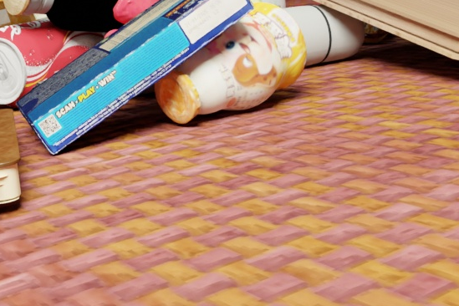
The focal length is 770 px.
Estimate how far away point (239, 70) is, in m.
0.47
